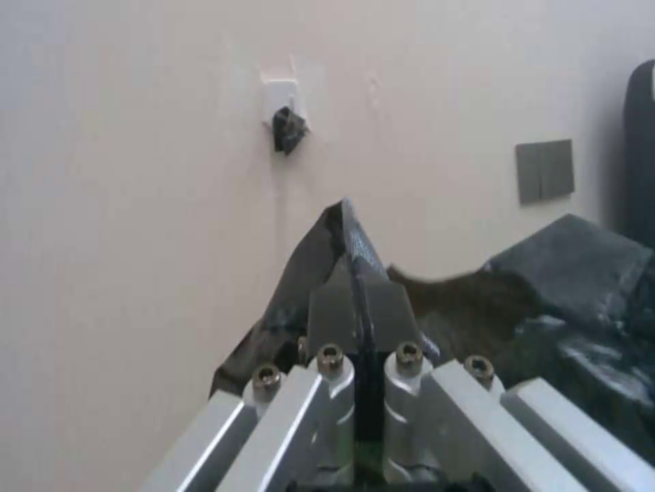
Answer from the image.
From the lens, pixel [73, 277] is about 35 centimeters away.
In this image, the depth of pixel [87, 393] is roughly 35 centimeters.
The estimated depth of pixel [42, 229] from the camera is 35 centimeters.
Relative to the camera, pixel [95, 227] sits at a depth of 36 centimeters.
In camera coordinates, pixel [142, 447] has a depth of 38 centimeters.
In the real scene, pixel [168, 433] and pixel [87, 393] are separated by 9 centimeters, point to point.
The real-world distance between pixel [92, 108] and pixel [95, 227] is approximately 10 centimeters.
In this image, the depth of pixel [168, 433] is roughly 38 centimeters.
